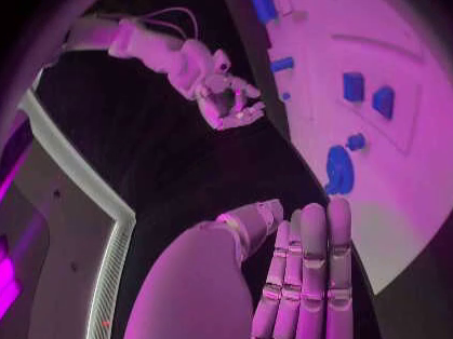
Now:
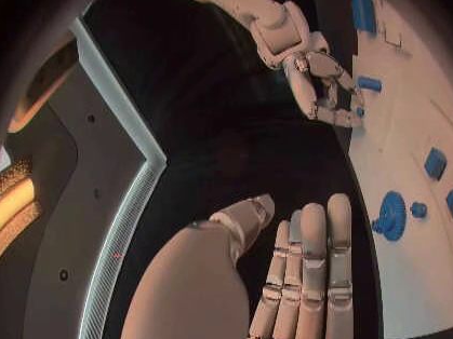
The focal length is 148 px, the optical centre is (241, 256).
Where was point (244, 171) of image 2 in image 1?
[207, 200]
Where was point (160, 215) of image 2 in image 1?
[138, 270]
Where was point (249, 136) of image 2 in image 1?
[205, 167]
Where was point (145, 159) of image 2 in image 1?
[114, 220]
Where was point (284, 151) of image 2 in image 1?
[240, 168]
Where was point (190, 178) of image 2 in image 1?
[160, 225]
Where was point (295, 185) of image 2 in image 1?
[256, 194]
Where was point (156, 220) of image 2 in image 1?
[135, 277]
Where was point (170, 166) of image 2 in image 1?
[139, 220]
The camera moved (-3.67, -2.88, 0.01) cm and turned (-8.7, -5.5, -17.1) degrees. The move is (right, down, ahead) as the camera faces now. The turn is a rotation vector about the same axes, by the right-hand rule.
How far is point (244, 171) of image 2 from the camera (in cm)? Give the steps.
In image 1: (207, 200)
Lens distortion: too large to triangulate
Depth by eye: about 80.4 cm
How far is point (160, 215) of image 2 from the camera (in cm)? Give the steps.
In image 1: (138, 270)
Lens distortion: too large to triangulate
Depth by eye: about 106.0 cm
